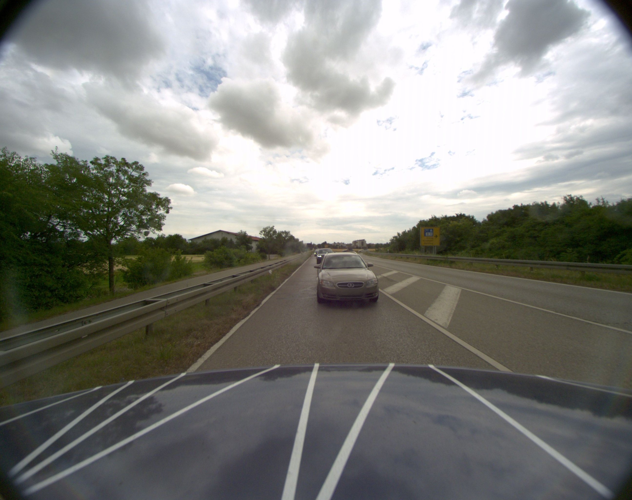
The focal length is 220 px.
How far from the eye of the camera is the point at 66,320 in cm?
594

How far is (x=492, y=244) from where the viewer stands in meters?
23.5

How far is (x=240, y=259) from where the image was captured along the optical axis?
24.9m

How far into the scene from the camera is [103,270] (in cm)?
952

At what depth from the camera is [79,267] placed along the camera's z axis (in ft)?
26.3

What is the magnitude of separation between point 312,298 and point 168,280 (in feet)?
33.6

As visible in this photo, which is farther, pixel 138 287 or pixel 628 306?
pixel 138 287

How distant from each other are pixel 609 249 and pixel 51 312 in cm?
2921

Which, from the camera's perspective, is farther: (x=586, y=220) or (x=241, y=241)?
(x=241, y=241)

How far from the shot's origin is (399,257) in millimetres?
26916

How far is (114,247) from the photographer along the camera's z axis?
31.3 feet

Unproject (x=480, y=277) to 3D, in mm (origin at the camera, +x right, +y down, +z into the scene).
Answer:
(8229, 1280, 11203)

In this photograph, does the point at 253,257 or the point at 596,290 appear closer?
the point at 596,290

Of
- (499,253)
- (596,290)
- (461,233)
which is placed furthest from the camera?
(461,233)

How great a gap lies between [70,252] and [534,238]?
32283 millimetres

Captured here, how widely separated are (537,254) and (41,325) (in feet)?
94.1

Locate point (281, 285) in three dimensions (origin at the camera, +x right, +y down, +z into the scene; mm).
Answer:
(-1743, 1592, 10638)

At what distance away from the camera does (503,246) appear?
2265 cm

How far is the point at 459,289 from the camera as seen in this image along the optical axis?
832 cm

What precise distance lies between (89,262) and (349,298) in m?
10.2

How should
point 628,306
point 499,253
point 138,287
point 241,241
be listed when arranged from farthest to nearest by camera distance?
point 241,241 → point 499,253 → point 138,287 → point 628,306

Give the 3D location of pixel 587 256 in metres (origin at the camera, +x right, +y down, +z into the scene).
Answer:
(19.53, 0.33, 16.03)

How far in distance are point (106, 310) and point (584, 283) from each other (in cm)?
1608
